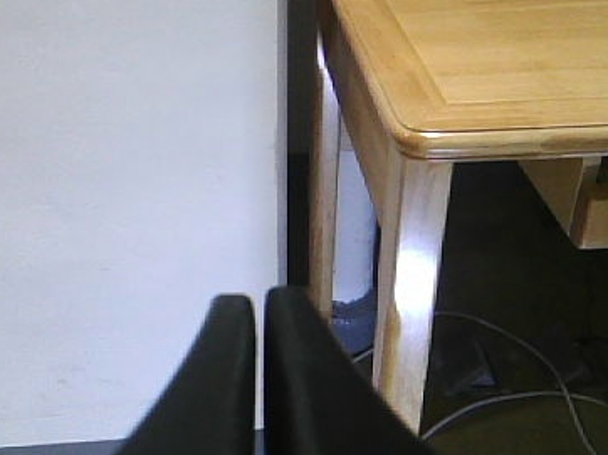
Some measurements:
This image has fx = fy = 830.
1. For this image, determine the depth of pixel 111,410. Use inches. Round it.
44 in.
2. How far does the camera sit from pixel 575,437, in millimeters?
1335 mm.
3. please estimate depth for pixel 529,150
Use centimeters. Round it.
59 cm.
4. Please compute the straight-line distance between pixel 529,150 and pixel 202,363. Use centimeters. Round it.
52 cm.
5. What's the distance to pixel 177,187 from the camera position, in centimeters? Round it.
92 cm.
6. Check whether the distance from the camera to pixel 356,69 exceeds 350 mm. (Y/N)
Y.
